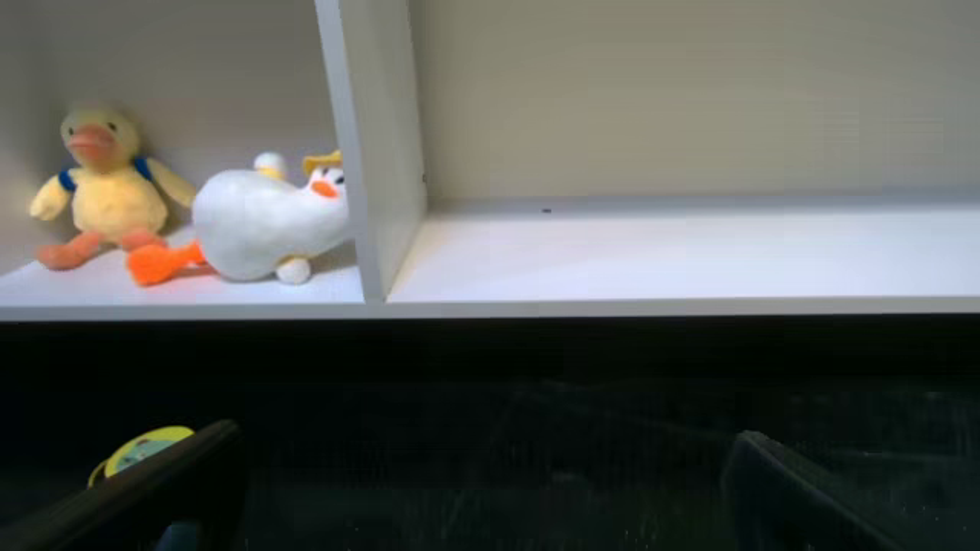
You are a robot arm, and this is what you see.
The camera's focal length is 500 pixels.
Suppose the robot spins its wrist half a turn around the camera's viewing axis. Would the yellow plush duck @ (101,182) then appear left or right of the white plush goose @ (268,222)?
Right.

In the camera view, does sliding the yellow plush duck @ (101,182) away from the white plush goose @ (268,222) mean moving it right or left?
Left.

